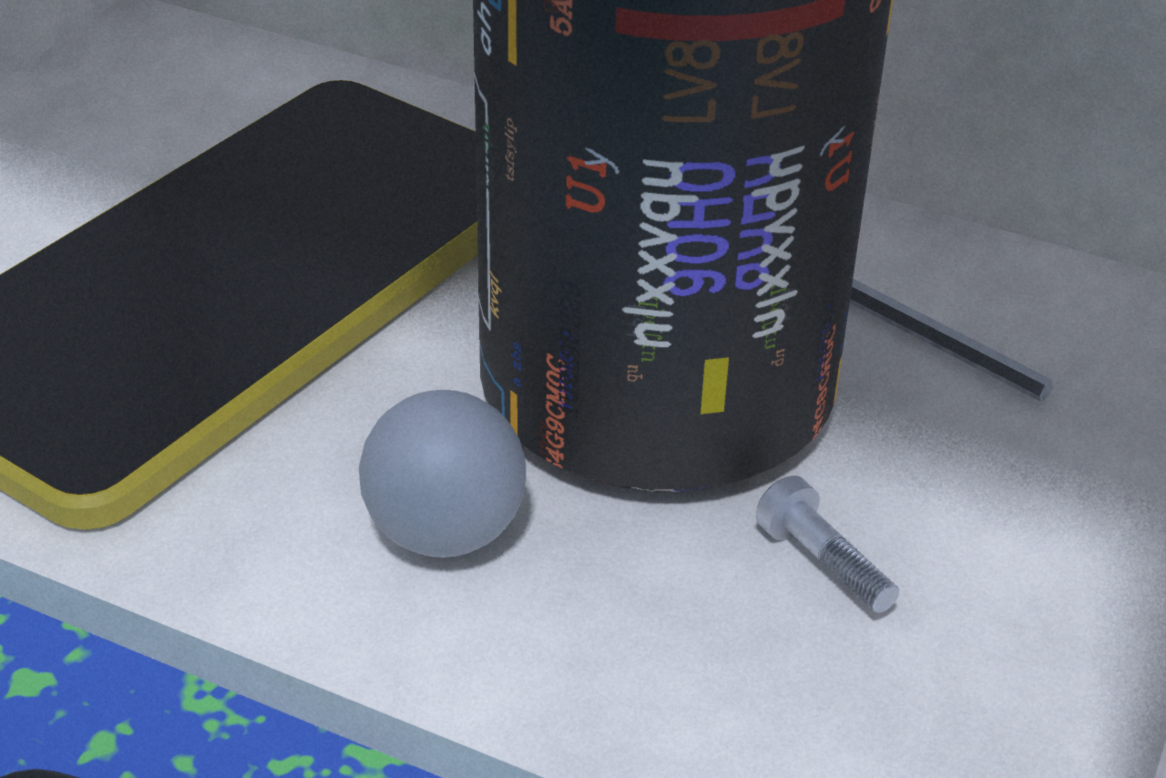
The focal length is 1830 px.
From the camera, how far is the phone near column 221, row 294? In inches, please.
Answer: 14.5 in.
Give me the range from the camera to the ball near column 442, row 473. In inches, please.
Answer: 12.0 in.
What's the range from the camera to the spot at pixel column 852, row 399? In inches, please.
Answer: 14.2 in.
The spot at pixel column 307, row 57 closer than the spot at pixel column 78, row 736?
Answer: No.
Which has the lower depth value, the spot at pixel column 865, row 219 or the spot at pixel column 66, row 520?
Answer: The spot at pixel column 66, row 520.
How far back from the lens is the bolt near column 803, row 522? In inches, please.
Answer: 12.7 in.
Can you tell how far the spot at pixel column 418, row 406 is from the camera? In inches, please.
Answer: 12.3 in.
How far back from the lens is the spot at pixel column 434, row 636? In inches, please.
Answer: 12.2 in.
